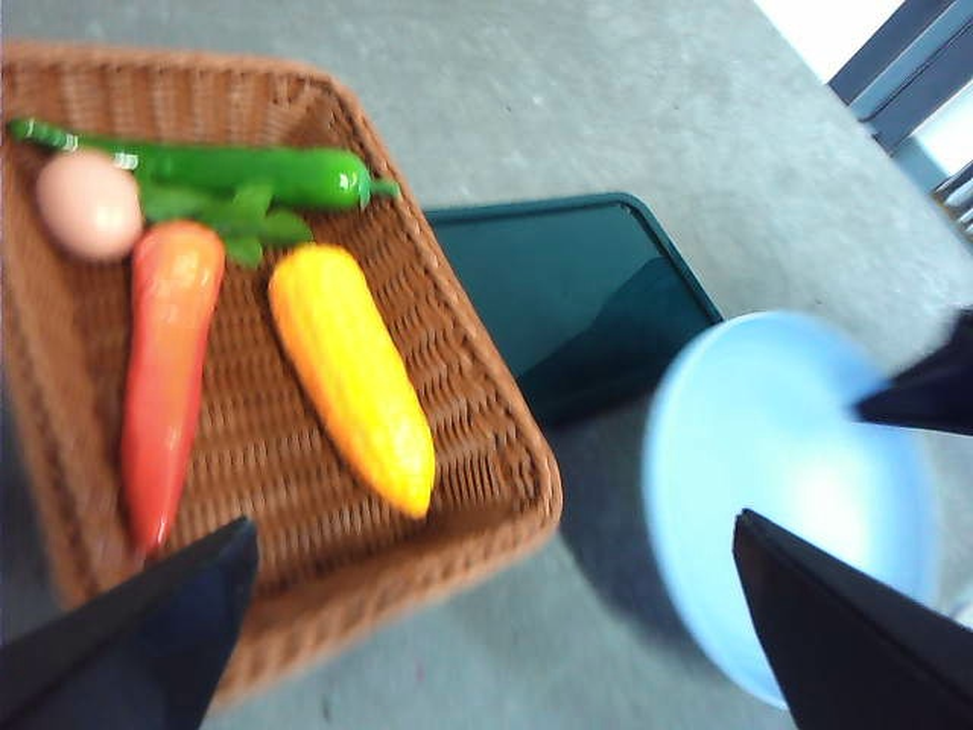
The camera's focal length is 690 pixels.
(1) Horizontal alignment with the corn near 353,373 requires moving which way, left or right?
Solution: left
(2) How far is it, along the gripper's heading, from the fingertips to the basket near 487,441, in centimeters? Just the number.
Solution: 19.9
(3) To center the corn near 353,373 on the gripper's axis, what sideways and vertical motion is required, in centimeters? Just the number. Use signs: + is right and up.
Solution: -6.7, -4.2
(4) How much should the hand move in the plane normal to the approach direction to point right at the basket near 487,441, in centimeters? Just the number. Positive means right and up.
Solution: -0.6, -8.3
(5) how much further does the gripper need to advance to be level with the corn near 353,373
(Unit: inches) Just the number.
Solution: 7.4
